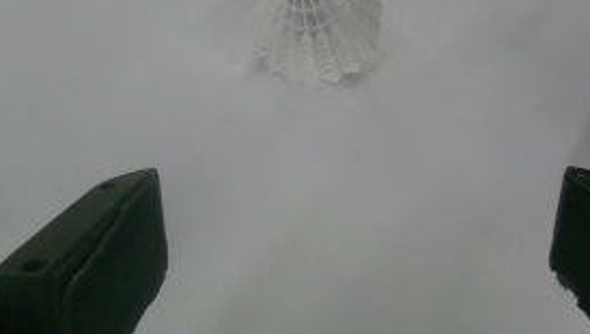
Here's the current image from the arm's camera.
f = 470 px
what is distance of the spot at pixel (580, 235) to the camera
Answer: 8 cm.
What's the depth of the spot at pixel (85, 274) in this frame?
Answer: 7 cm.
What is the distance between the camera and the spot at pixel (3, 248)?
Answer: 18 cm.
